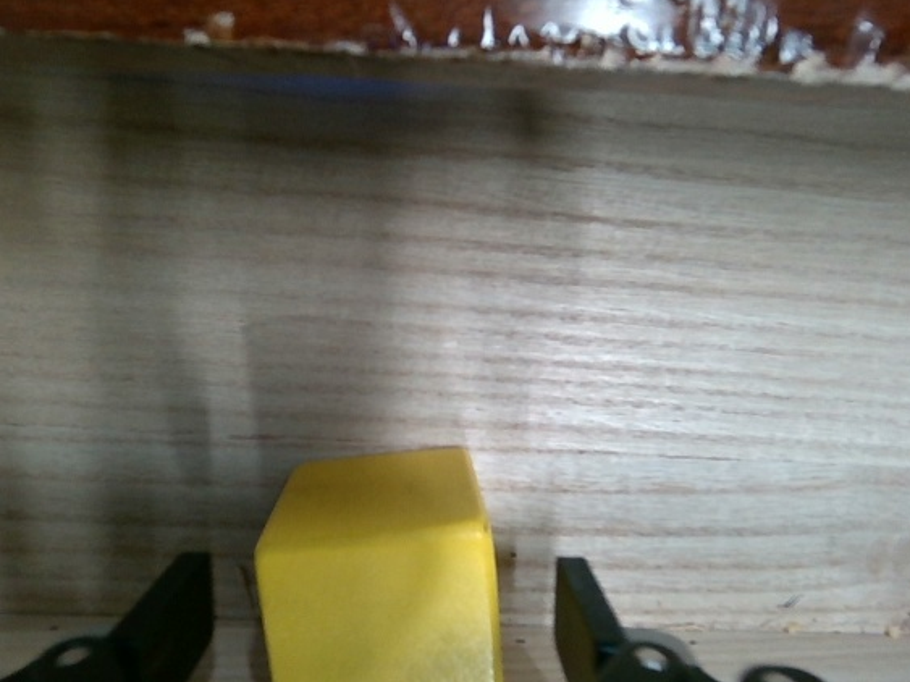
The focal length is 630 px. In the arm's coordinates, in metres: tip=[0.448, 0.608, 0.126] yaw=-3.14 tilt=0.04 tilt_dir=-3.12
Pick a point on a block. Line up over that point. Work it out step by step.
Block: at (383, 590)
Spot straight below the gripper: (389, 576)
Gap right in the picture ~ -0.001 m
Gap up in the picture ~ 0.013 m (measured in the arm's xy plane; from this camera angle, the point appears below the landing spot)
Picture right, in the arm's axes = (cos(yaw), sin(yaw)) = (cos(-3.14), sin(-3.14)) = (-1.000, -0.002)
Picture up, in the arm's axes = (-sin(yaw), cos(yaw)) = (0.002, -1.000)
Move = gap right * picture right + gap up * picture up = -0.001 * (-1.000, -0.002) + 0.013 * (0.002, -1.000) = (0.001, -0.013) m
New position = tip + move = (0.448, 0.608) + (0.001, -0.013) = (0.449, 0.595) m
Length of the move = sqrt(0.001**2 + (-0.013)**2) = 0.013 m
Lined up before moving (within 0.02 m)? 0.013 < 0.02, so yes
